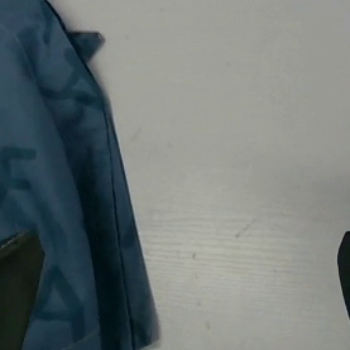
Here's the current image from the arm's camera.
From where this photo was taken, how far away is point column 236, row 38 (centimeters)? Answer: Looks like 41.0 cm.
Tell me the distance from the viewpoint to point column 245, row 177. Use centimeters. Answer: I'd say 37.6 cm.
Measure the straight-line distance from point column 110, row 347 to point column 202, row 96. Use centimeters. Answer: That's roughly 20.5 cm.
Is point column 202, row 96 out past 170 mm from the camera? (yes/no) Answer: Yes
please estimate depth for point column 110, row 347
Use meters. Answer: I'd say 0.361 m.
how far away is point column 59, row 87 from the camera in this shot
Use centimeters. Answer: Looks like 41.3 cm.
